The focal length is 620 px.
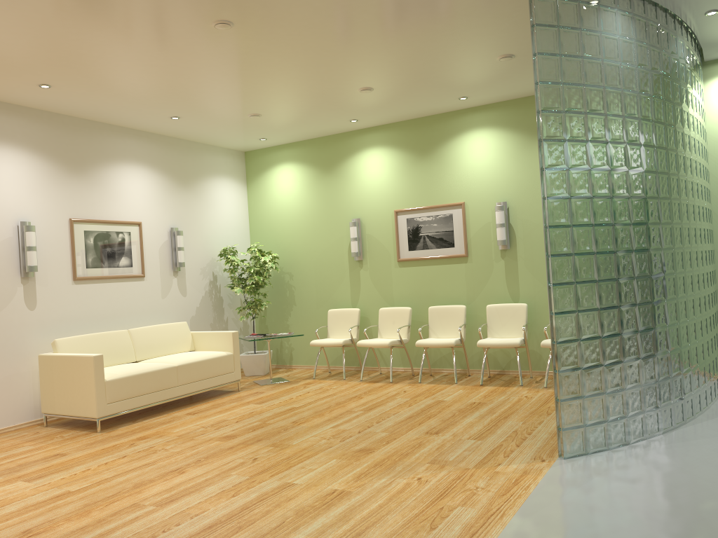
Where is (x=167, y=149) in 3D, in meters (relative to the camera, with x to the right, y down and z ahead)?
(-2.54, -1.59, 8.28)

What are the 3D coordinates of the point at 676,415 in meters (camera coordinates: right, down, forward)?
(2.48, 1.15, 4.87)

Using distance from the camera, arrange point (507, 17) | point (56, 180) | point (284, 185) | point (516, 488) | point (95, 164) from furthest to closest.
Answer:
point (284, 185) → point (95, 164) → point (56, 180) → point (507, 17) → point (516, 488)

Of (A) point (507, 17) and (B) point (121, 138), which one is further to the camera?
(B) point (121, 138)

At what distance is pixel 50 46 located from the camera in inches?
198

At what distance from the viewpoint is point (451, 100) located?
24.4 ft

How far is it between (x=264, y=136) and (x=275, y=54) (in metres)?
3.23

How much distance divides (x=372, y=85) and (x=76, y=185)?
11.6 ft

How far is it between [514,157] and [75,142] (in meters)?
5.14

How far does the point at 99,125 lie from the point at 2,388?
3.17 m

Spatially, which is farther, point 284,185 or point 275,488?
point 284,185

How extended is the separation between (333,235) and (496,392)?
3413 mm

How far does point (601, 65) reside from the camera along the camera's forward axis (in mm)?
4498

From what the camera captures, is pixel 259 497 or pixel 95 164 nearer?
pixel 259 497

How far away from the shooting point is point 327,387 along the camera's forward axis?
7.57 m

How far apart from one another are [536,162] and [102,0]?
502 cm

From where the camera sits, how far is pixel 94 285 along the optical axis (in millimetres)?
7183

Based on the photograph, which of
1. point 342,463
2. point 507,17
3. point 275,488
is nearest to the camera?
point 275,488

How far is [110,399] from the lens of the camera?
6052 mm

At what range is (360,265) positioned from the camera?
866 centimetres

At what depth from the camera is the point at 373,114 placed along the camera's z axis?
7.85 meters

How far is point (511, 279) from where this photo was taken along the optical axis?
7609 mm

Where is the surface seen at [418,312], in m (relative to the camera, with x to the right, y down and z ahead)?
(0.79, 0.57, 8.24)
